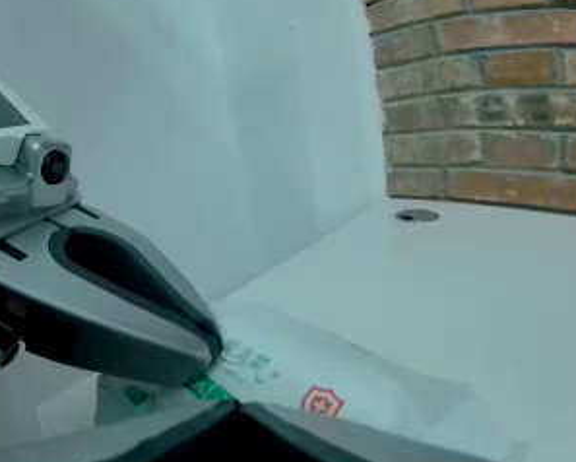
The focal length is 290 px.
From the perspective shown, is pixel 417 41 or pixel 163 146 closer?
pixel 163 146

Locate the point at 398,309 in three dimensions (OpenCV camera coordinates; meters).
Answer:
(0.099, 0.067, 0.253)

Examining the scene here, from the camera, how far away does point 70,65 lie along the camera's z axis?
0.979 feet

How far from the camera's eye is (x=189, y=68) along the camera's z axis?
42.5cm

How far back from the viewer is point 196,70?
43.5cm

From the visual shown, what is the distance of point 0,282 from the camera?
7.2 centimetres

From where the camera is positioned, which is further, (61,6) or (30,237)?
(61,6)

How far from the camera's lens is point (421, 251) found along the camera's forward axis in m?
0.35

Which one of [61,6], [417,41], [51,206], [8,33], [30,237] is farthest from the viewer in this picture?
[417,41]

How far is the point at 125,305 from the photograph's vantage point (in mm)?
105

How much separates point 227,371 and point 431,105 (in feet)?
1.72

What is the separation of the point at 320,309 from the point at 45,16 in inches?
19.36

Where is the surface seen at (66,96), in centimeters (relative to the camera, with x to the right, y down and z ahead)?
(-27.7, -18.5, 30.2)

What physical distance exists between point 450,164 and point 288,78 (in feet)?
1.00

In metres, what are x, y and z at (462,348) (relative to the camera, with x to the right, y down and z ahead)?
(0.130, 0.082, 0.196)

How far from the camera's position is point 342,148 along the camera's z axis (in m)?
0.48

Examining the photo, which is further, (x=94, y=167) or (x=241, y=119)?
(x=241, y=119)

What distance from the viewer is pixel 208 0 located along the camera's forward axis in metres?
0.43

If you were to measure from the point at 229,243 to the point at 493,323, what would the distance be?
1.349ft

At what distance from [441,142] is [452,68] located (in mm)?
122

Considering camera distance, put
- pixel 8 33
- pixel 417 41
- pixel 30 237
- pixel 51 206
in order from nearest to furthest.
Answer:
pixel 30 237 → pixel 51 206 → pixel 8 33 → pixel 417 41

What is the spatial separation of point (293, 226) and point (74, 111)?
1.217 ft

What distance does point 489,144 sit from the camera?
1.445 feet
